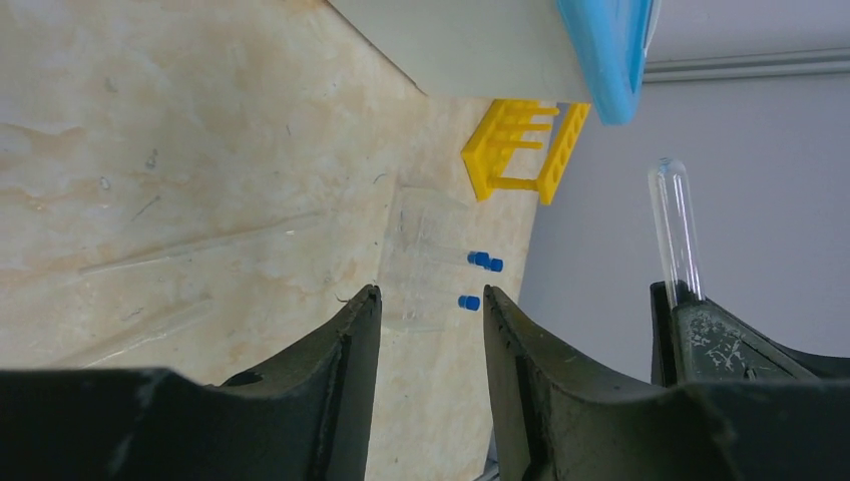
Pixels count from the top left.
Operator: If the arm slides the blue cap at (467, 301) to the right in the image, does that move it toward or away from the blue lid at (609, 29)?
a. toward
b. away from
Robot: a
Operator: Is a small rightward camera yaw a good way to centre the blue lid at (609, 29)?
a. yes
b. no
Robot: a
